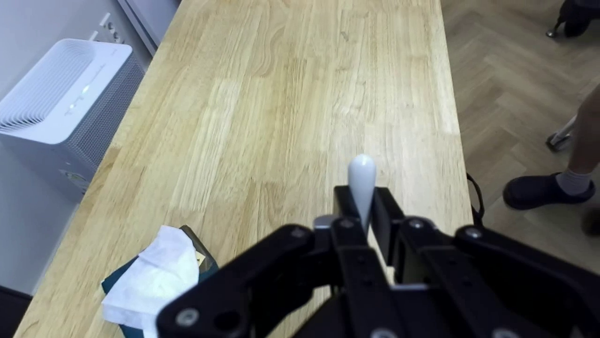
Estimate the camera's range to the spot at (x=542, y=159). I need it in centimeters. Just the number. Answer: 132.3
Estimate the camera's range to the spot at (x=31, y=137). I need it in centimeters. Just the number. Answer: 78.5
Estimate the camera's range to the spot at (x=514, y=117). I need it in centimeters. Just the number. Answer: 143.8
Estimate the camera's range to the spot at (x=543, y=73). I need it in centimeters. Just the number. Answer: 156.4
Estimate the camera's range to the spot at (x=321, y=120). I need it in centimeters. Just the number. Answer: 52.9
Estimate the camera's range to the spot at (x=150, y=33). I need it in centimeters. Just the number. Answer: 137.9
